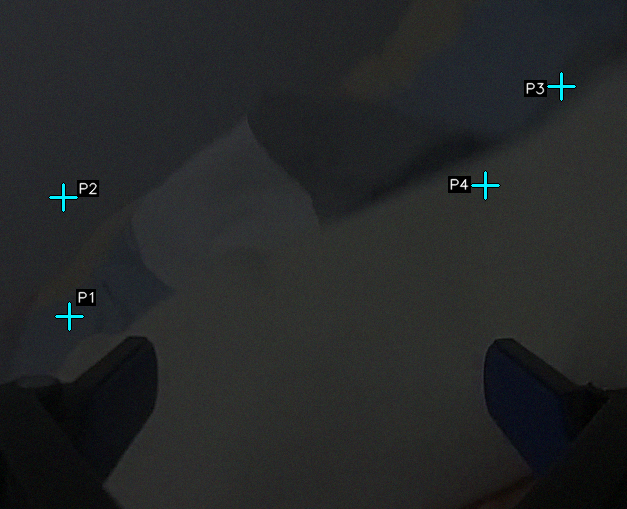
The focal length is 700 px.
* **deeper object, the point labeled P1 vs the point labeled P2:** point labeled P2
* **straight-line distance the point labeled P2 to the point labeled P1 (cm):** 62.0
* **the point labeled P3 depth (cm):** 50.5
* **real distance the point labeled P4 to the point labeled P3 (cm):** 26.4
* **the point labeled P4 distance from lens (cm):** 28.9
